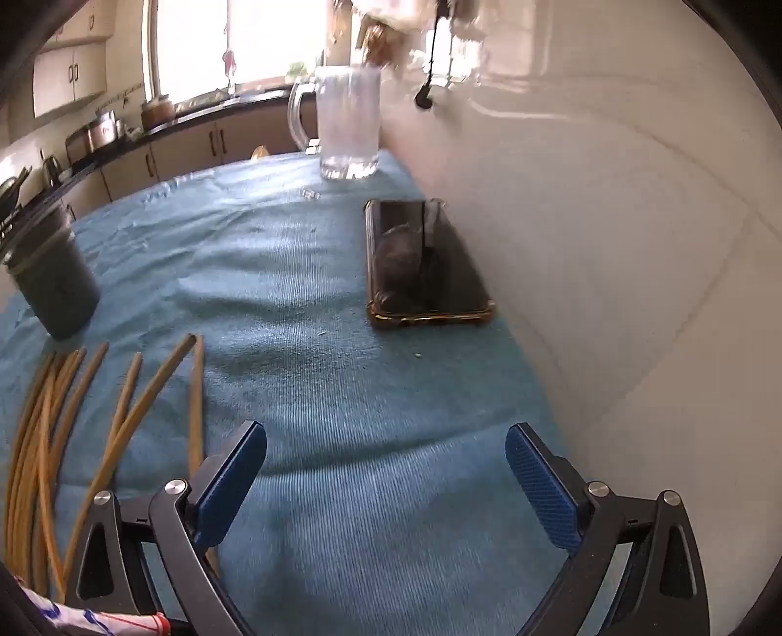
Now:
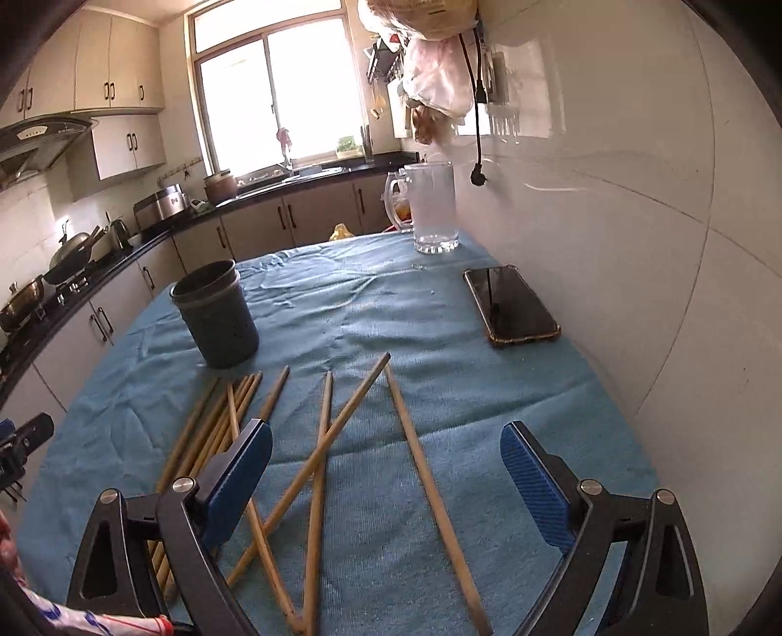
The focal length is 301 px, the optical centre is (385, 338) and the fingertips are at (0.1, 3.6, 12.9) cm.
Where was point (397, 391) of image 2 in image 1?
[198, 394]
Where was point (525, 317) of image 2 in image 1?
[440, 281]
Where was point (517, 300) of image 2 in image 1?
[433, 252]
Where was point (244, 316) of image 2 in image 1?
[79, 272]
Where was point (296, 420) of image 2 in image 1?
[96, 427]
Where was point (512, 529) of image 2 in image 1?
out of view
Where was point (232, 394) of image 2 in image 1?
[53, 380]
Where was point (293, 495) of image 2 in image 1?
[80, 535]
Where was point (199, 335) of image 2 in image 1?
[34, 301]
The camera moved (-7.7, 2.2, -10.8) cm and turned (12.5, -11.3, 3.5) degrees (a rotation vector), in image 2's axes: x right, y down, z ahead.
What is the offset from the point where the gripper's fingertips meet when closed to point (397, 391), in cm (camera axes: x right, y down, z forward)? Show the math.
Match in image 1: (198, 394)
Lens distortion: too large to triangulate
Estimated depth ≈ 24.9 cm
Right of the camera = (x − centre x) × depth / focal length = (397 − 385) × 24.9 / 301 = 1.0 cm
Down from the camera = (y − centre y) × depth / focal length = (391 − 338) × 24.9 / 301 = 4.4 cm
Offset = (right, down, depth) − fingertips = (1.0, 4.4, 24.9) − (0.1, 3.6, 12.9) = (0.9, 0.8, 12.0) cm
Between the fingers? no
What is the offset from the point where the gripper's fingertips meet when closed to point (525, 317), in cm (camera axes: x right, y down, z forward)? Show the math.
Match in image 1: (440, 281)
Lens distortion: too large to triangulate
Estimated depth ≈ 29.6 cm
Right of the camera ≈ 15.0 cm
Down from the camera ≈ -2.3 cm
Offset = (right, down, depth) − fingertips = (15.0, -2.3, 29.6) − (0.1, 3.6, 12.9) = (14.9, -5.9, 16.7) cm
Between the fingers? no
